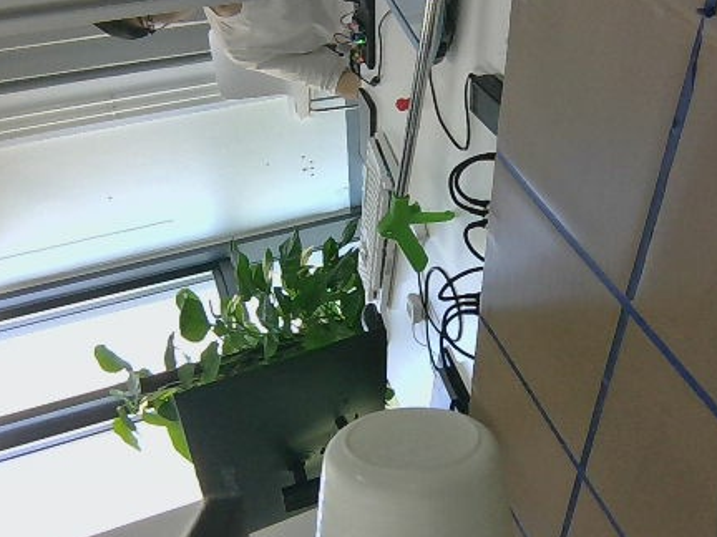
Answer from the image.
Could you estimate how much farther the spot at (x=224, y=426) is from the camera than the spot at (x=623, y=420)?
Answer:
0.499 m
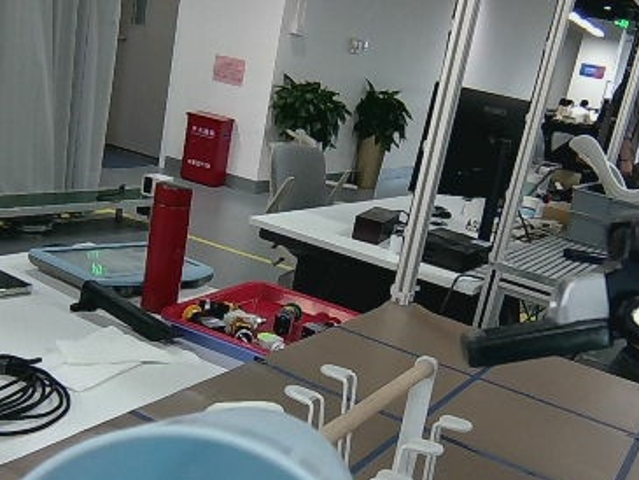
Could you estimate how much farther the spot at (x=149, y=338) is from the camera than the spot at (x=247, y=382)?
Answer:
0.271 m
